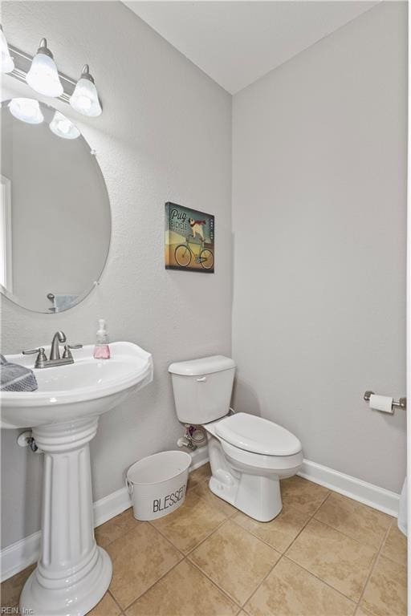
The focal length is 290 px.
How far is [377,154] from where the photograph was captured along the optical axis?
1454 mm

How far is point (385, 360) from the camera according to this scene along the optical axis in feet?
4.76

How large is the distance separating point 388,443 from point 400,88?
173 cm

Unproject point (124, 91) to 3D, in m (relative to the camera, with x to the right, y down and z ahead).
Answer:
(-0.40, -1.07, 1.44)

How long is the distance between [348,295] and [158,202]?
116 cm

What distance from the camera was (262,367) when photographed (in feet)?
6.38

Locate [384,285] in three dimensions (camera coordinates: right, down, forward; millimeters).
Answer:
(895, -115, 1449)

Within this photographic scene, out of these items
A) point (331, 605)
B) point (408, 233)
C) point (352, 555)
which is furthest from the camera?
point (352, 555)

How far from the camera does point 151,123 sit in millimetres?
1557

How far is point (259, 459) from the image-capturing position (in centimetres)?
131

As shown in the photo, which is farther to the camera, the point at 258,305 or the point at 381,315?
the point at 258,305

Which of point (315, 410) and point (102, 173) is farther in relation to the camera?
point (315, 410)

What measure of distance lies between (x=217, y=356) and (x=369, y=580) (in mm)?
1202

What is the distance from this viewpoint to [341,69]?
1.56 metres

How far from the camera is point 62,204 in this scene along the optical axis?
4.12ft

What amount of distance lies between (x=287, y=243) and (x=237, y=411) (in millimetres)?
1227

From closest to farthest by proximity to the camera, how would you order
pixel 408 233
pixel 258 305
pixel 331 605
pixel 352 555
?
1. pixel 408 233
2. pixel 331 605
3. pixel 352 555
4. pixel 258 305

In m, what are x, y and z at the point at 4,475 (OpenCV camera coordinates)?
(-0.76, 0.63, 1.10)

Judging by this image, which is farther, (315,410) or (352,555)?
(315,410)

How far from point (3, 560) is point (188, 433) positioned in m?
0.95

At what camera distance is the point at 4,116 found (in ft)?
3.57

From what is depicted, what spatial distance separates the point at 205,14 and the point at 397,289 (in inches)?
67.3

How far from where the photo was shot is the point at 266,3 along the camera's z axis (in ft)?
4.75
